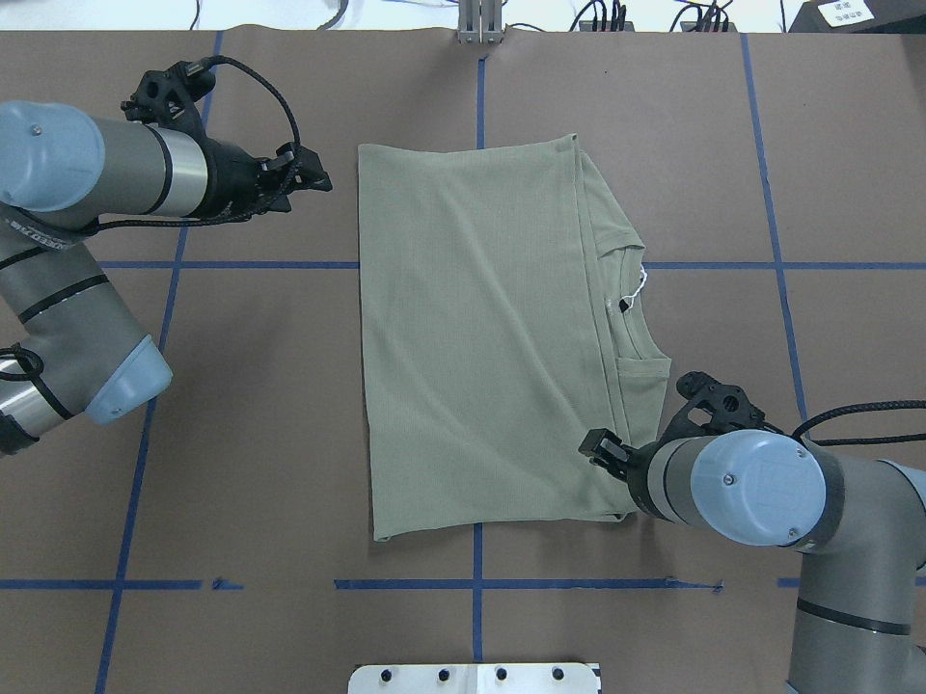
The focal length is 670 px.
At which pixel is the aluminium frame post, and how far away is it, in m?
(478, 21), 0.991 m
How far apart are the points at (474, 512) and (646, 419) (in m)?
0.237
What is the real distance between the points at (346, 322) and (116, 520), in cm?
34.9
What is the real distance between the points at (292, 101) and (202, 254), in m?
0.267
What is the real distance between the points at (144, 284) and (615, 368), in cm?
62.5
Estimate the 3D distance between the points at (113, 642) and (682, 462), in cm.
64.0
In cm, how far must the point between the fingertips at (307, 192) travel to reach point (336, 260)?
14.0
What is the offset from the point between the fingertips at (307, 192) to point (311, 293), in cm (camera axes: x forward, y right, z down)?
11.3, -2.7, 10.7
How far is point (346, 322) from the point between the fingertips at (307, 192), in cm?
17.4
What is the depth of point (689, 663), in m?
0.730
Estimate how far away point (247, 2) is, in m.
1.196
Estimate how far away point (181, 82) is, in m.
0.603
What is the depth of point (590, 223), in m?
0.920
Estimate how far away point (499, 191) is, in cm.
93.0
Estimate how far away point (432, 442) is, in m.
0.777
